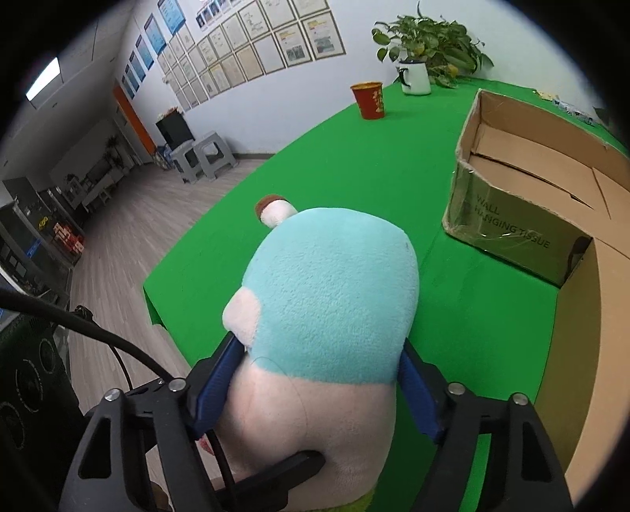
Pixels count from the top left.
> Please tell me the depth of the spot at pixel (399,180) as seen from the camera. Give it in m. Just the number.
0.304
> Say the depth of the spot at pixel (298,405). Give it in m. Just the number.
0.084
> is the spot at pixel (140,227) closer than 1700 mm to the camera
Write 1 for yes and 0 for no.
0
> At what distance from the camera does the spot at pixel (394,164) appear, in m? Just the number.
0.332
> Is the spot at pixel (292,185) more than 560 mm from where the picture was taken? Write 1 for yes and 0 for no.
0
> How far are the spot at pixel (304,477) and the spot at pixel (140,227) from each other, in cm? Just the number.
310.7
